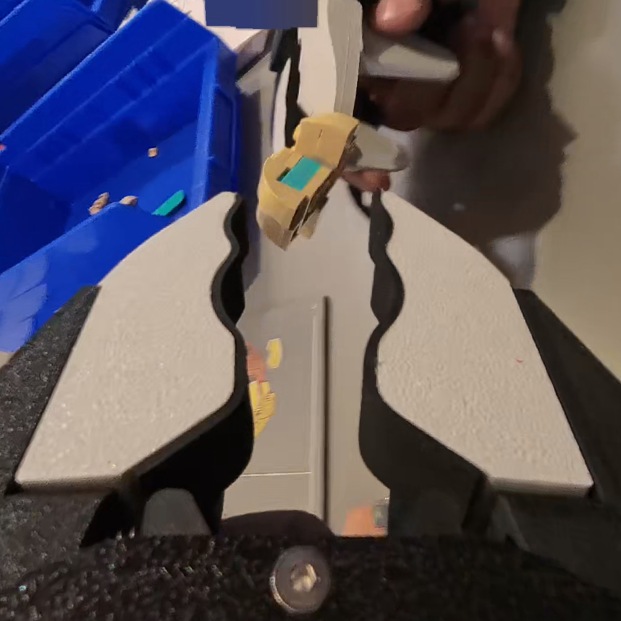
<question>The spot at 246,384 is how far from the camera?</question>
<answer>approx. 77 mm</answer>
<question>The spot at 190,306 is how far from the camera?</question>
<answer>approx. 89 mm</answer>
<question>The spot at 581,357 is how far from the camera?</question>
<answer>approx. 81 mm</answer>
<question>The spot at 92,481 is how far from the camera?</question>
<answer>approx. 65 mm</answer>
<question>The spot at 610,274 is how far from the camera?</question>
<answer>approx. 205 mm</answer>
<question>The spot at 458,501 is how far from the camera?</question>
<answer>approx. 67 mm</answer>
